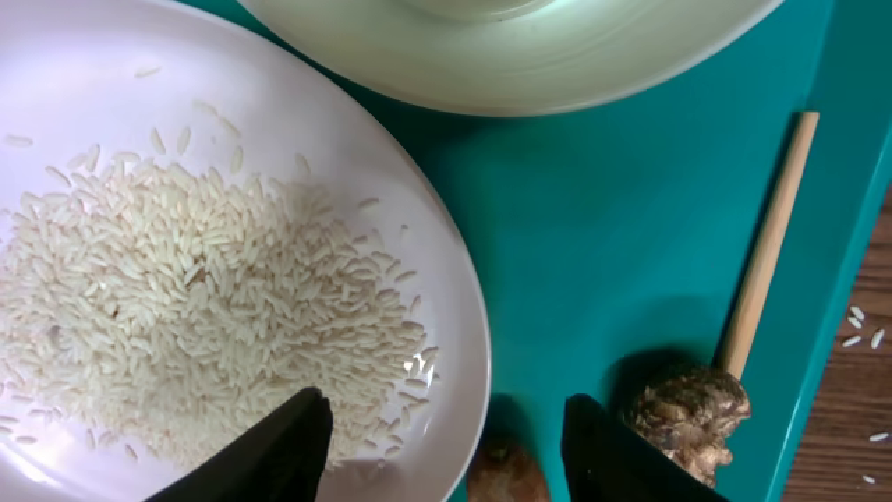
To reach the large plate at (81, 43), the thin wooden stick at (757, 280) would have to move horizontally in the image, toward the left.
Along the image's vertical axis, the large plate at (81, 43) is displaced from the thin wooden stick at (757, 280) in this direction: up.
